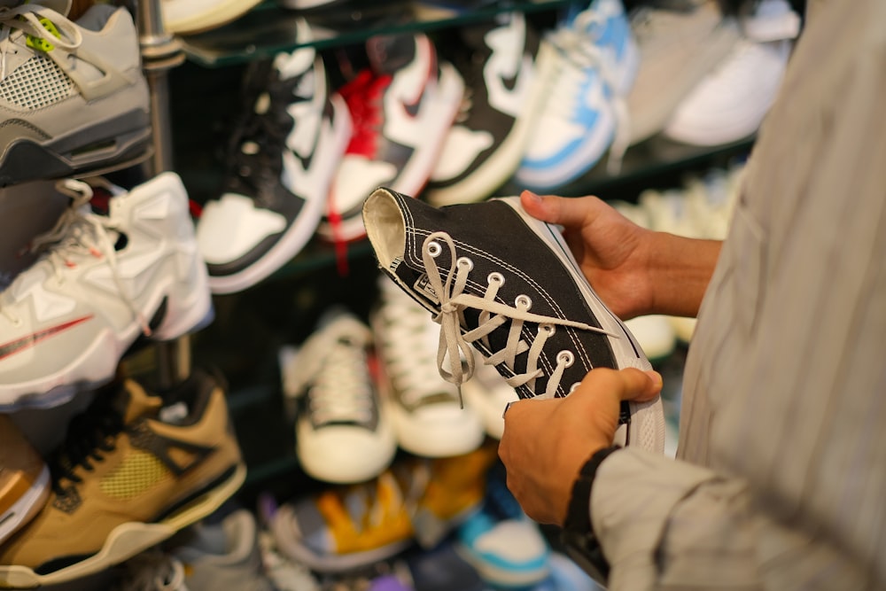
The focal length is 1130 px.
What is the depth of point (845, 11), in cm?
60.1
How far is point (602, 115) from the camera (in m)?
1.197
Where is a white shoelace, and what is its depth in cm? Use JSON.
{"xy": [489, 323], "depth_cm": 83.5}
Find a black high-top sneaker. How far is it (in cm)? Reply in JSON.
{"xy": [507, 299], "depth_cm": 83.2}
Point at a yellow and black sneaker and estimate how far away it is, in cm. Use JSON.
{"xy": [383, 512], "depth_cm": 125.4}
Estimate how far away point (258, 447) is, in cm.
120.3
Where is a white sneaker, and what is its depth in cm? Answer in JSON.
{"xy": [418, 380], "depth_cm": 116.5}
